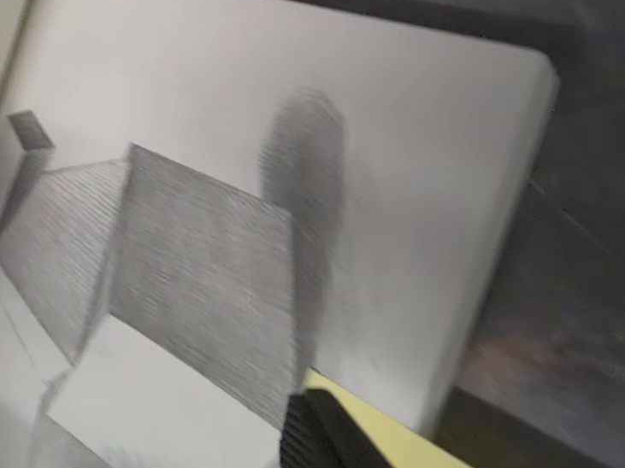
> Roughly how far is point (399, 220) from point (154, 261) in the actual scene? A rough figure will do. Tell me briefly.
Going straight from point (399, 220) to point (154, 261) covers 3 inches.
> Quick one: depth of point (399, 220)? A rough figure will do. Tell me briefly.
The scene depth at point (399, 220) is 7 inches.
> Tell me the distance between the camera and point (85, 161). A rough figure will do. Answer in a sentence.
Relative to the camera, point (85, 161) sits at a depth of 8 inches.
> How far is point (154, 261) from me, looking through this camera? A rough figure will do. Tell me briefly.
The range from the camera to point (154, 261) is 7 inches.
